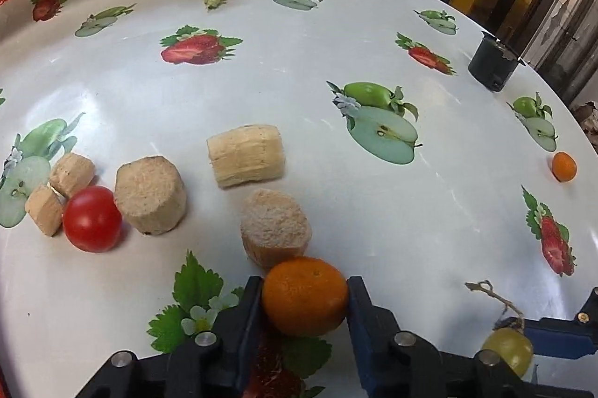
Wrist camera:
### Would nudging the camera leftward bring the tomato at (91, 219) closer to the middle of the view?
yes

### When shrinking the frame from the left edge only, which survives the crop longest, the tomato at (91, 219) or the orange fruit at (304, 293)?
the orange fruit

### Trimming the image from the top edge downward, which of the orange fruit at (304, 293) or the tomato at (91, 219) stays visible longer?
the orange fruit

